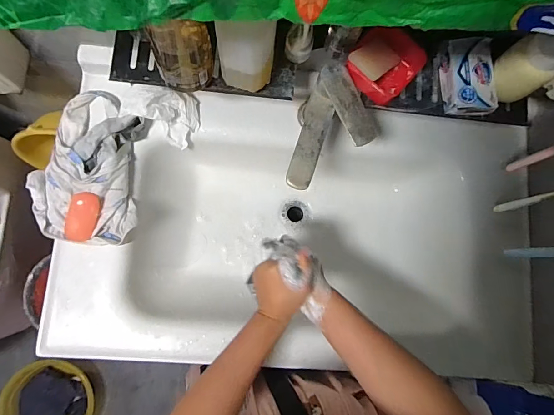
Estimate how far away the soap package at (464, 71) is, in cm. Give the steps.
Endpoints: (469, 37), (469, 115)
True span ~ 10.7 cm
Span in pixels = 115 - 37 = 78 px
Focal length ~ 360 px
Distance from the camera = focal length * true span / span in pixels = 360 * 10.7 / 78 = 49.4 cm
